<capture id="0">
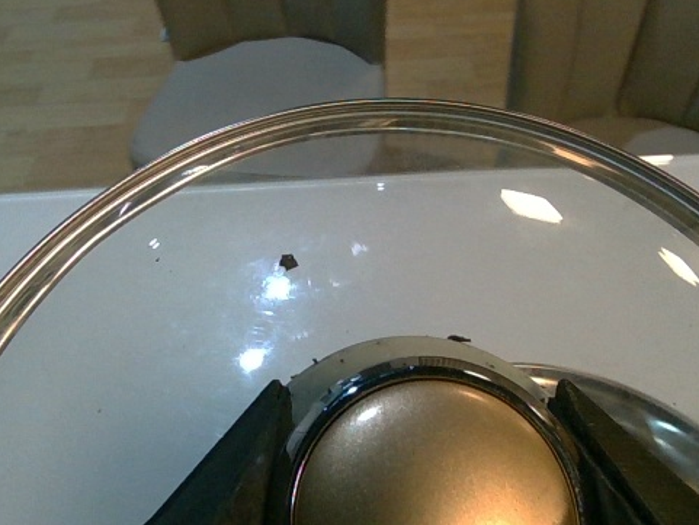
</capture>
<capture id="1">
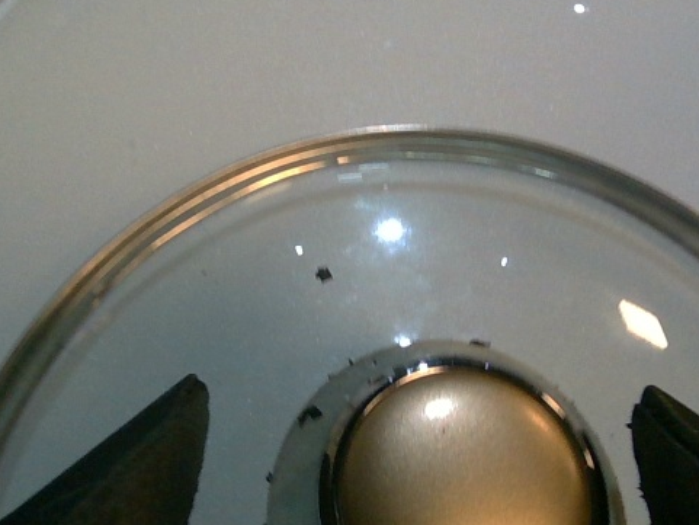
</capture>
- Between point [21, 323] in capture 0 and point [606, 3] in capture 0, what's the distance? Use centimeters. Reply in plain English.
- The Euclidean distance from point [21, 323] in capture 0 to point [606, 3] in capture 0 measures 95.9 cm.
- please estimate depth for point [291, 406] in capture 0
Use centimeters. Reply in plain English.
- Point [291, 406] in capture 0 appears at a camera distance of 9.0 cm.
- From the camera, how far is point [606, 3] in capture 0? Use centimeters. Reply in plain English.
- The picture puts point [606, 3] in capture 0 at a depth of 87.5 cm.
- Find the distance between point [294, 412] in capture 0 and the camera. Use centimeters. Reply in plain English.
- Point [294, 412] in capture 0 appears at a camera distance of 8.8 cm.
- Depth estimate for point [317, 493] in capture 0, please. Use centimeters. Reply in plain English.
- Along the camera's viewing axis, point [317, 493] in capture 0 is 7.7 cm out.
